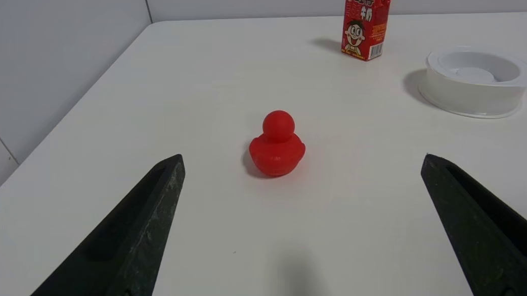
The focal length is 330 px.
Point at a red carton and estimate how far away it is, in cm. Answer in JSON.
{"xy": [367, 5], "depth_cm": 39.5}
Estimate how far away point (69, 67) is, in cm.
37.5
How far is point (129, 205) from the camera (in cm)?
9.3
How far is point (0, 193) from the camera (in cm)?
26.8
